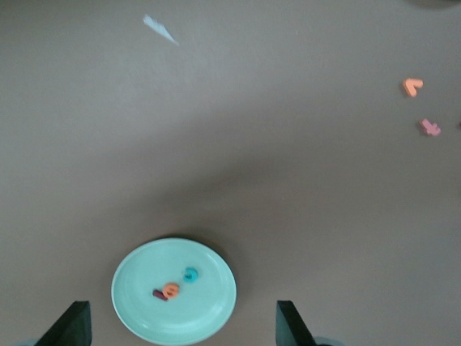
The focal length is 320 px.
width (the plate at pixel (x=181, y=321)): 19.7 centimetres
depth to the plate at pixel (x=181, y=321): 53.4 centimetres
